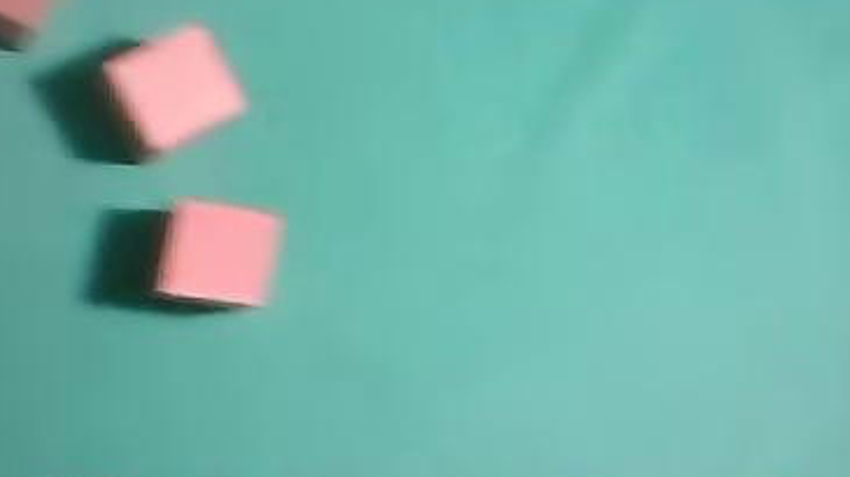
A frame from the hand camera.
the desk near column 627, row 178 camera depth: 17 inches.
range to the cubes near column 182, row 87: 14 inches.
